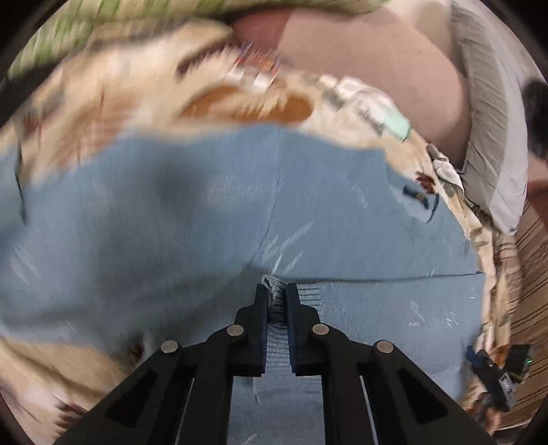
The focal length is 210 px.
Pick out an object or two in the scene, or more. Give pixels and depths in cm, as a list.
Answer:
- blue sweater (360,233): 19.0 cm

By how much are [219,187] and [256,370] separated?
0.131m

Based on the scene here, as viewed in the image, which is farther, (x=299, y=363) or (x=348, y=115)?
(x=348, y=115)

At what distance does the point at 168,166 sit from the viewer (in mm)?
142

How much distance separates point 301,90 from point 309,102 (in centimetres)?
2.8

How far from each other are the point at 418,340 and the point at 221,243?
0.244 metres

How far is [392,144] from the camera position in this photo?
0.267 metres

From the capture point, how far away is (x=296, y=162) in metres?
0.188

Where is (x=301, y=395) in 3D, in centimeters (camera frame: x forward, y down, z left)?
(13.0, 12.7, -2.3)

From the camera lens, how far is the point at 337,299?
0.164 metres

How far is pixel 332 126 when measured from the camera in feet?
0.761

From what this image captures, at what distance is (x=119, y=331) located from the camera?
0.339 ft

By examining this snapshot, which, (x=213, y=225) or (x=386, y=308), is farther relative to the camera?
(x=386, y=308)

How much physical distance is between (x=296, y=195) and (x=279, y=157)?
0.040 meters

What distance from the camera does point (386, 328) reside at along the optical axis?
6.82 inches

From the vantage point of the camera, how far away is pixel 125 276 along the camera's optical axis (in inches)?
4.63

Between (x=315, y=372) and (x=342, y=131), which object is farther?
(x=342, y=131)

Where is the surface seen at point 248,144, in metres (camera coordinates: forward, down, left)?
(0.178, -0.082, 0.023)
